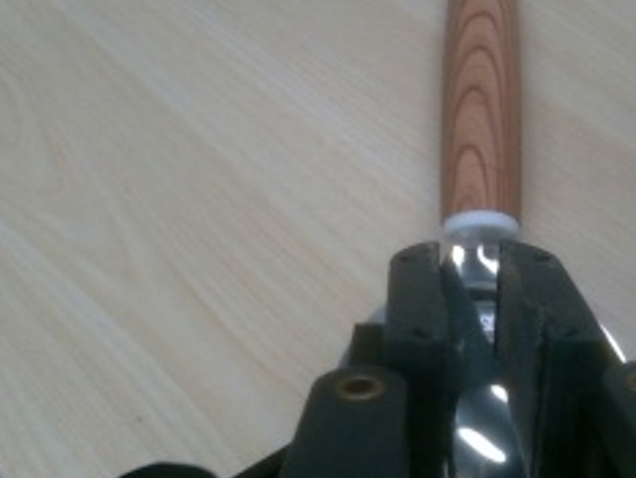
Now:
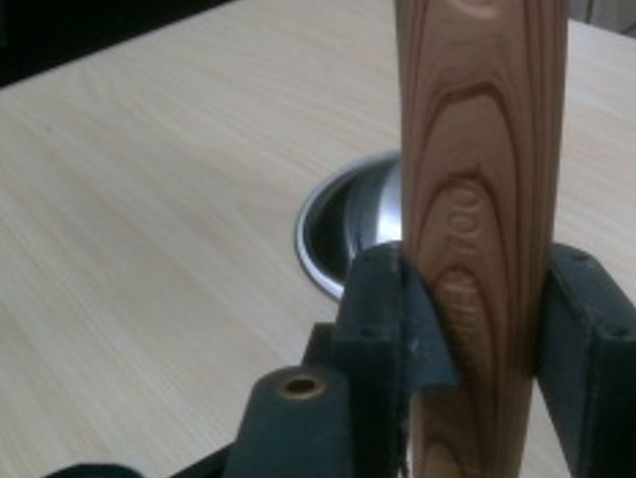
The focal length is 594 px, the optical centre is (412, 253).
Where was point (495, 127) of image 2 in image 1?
moved
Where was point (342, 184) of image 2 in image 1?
out of view
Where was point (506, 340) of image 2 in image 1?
moved
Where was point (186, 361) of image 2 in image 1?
out of view
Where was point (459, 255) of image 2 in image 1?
moved
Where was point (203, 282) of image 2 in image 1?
out of view
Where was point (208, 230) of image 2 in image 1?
out of view
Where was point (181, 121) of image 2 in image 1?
out of view
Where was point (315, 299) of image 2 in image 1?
out of view
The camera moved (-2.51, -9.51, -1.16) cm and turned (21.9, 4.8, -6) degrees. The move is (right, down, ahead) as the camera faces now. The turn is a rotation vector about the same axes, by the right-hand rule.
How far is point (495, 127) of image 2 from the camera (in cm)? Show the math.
In image 1: it moved, so can't triangulate
Depth by eye ~ 8.1 cm
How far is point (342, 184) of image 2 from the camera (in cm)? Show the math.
In image 1: out of view, so can't triangulate
Depth by eye ~ 37.4 cm
